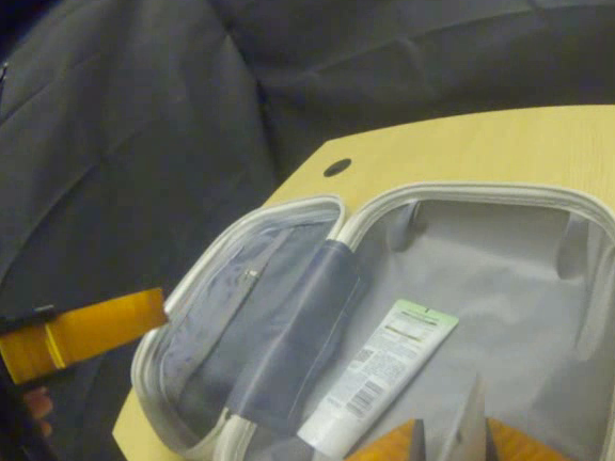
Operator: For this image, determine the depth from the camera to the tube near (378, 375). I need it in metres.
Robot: About 0.229m.
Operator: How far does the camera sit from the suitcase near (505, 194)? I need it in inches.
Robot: Maybe 8.9in.
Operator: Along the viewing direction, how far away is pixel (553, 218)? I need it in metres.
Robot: Somewhere near 0.205m.
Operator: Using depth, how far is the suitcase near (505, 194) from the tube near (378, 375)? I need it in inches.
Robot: About 7.0in apart.
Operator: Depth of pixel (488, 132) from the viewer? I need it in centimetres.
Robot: It's roughly 48.5cm from the lens.
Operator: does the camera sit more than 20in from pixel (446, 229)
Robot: No.
